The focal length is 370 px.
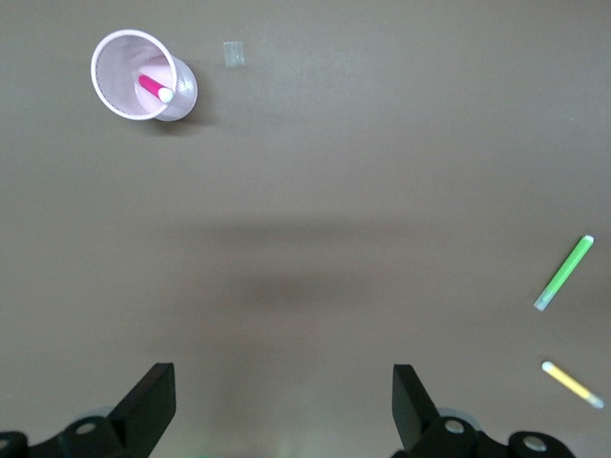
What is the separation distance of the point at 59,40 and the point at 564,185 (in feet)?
2.35

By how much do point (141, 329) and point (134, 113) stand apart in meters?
0.32

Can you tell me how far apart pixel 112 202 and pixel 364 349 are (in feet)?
1.43

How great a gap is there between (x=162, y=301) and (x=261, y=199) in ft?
0.71

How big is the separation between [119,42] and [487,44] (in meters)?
0.45

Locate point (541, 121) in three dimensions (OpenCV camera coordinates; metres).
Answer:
(0.325, -0.155, 0.511)

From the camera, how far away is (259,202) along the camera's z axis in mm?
525

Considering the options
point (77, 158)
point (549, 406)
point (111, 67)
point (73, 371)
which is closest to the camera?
point (111, 67)

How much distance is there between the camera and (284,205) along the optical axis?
527mm

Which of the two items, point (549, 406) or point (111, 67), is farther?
point (549, 406)

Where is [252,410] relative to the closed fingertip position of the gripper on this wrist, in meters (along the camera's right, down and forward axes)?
(-0.082, 0.231, 0.443)

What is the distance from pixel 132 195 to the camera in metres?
0.52

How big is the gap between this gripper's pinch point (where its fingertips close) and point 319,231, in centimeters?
38.0

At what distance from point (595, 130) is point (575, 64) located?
3.79 inches

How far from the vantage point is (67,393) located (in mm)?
588

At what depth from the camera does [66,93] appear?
481 millimetres

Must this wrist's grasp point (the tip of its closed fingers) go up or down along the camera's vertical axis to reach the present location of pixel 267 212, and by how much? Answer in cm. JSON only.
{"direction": "up", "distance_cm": 9.2}

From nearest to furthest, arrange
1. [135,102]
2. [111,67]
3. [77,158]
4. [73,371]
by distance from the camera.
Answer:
[111,67]
[135,102]
[77,158]
[73,371]

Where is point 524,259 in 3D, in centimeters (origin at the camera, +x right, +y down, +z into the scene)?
(32.9, 4.0, 55.9)

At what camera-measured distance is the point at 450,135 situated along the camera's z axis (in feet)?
1.68

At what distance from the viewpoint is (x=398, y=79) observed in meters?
0.49

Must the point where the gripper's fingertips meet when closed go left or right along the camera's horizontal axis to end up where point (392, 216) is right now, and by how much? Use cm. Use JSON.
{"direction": "right", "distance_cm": 13.3}

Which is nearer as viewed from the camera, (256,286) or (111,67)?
(111,67)

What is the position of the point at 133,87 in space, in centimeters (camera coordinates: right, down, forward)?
(-22.3, -18.6, 46.8)

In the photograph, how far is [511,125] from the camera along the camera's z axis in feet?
1.68

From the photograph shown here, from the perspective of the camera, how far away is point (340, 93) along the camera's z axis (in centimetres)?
49.3

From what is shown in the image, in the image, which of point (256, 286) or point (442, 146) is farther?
point (256, 286)
